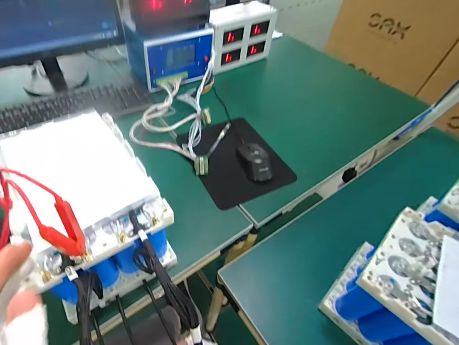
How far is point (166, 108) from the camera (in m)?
0.663
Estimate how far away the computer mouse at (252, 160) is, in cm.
59.9
